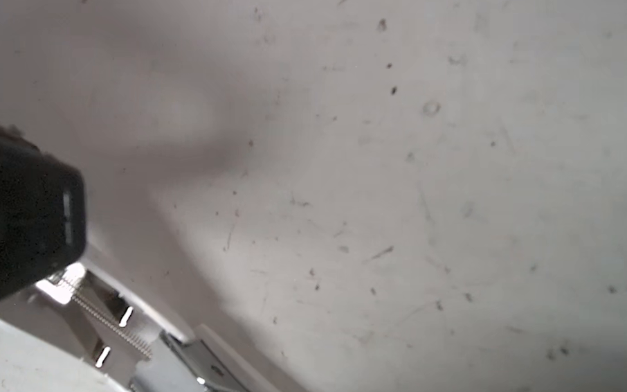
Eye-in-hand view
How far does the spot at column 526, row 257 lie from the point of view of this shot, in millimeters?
The spot at column 526, row 257 sits about 102 millimeters away.
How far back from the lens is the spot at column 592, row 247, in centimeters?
It's 10 centimeters away.
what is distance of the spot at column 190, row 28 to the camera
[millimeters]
Close to 144 millimeters.
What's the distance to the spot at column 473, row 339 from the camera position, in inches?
4 inches, roughly.
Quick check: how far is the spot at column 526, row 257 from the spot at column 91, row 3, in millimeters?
They're about 152 millimeters apart.
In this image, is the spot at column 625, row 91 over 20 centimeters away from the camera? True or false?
False
